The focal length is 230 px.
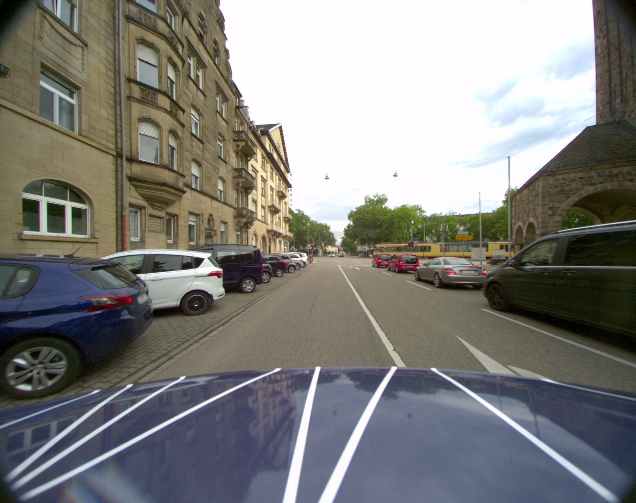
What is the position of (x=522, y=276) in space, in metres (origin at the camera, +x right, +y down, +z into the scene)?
(4.43, 0.54, 4.87)

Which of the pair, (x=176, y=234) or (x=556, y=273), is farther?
(x=176, y=234)

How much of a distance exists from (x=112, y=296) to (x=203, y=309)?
2645 mm

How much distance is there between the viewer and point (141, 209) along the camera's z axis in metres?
11.0

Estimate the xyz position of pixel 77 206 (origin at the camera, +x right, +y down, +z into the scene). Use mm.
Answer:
(-9312, -1749, 8742)

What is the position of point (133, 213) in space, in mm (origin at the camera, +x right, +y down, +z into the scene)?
(-9102, -1888, 11137)

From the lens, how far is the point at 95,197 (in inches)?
348

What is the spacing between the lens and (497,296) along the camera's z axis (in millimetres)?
5597

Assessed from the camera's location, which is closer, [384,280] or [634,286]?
[634,286]

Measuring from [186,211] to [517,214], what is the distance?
27.4m

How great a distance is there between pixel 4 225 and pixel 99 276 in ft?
22.4

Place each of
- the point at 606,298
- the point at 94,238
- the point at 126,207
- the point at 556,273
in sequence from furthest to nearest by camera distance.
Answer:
the point at 126,207
the point at 94,238
the point at 556,273
the point at 606,298

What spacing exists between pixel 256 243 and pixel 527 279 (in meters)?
25.9

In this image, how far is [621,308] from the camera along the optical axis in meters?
3.15

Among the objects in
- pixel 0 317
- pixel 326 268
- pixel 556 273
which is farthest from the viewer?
pixel 326 268

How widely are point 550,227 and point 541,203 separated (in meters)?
1.75

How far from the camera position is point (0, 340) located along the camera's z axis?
2.17 meters

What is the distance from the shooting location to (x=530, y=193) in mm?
17768

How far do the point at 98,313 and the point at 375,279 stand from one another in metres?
12.9

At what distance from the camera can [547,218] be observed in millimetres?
15526

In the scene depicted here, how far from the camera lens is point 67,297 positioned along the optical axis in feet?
8.25

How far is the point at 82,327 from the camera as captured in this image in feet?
8.06

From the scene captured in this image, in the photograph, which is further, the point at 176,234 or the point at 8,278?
the point at 176,234
